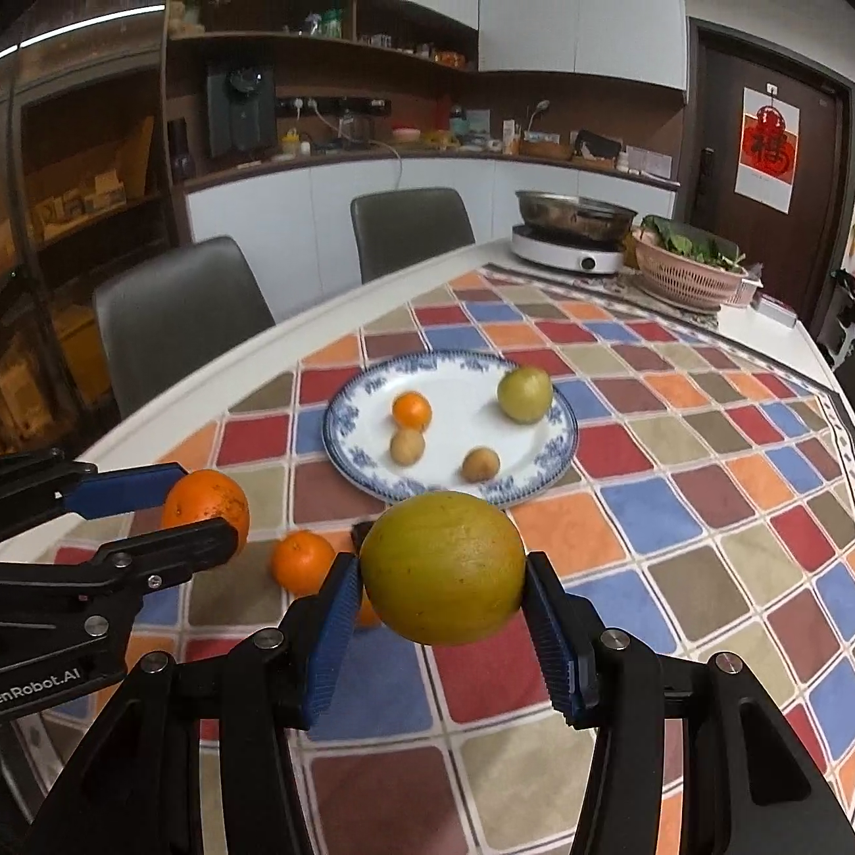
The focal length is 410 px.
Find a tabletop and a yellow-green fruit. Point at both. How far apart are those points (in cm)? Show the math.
Tabletop: at (685, 500), depth: about 28.7 cm
Yellow-green fruit: at (443, 567), depth: about 9.9 cm
Gap in the image plane: about 19.9 cm
Depth gap = 28.7 - 9.9 = 18.8 cm
Distance = sqrt(gap in the image plane^2 + depth gap^2) = sqrt(19.9^2 + 18.8^2) = 27.4 cm
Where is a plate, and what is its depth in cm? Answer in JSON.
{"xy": [363, 402], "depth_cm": 36.6}
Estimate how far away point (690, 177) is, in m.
1.40
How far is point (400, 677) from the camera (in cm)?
19.4
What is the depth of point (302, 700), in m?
0.06
